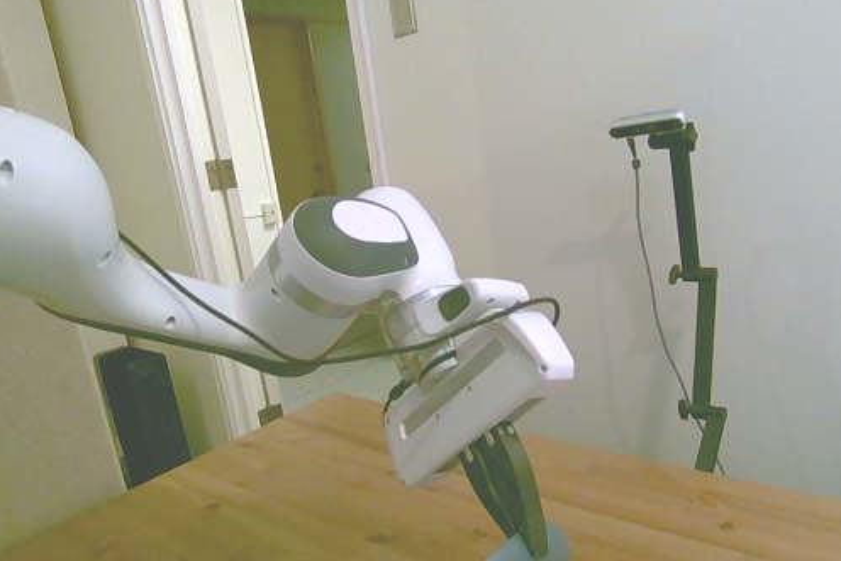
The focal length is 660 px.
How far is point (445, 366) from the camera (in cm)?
54.8
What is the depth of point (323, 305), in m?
0.532
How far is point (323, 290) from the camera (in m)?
0.521
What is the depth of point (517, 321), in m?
0.493
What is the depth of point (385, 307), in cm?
57.1
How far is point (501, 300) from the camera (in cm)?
52.3
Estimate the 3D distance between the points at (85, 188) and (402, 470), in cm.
33.6
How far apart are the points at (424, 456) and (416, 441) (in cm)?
1.6
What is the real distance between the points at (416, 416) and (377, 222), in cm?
17.2
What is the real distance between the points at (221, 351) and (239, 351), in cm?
1.5
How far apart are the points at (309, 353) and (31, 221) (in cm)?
24.7
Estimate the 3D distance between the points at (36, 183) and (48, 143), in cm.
3.0
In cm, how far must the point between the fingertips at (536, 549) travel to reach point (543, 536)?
1.2
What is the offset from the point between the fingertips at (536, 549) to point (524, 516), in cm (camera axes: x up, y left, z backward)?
2.7, 1.0, 0.4
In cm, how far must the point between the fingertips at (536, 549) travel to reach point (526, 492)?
4.3
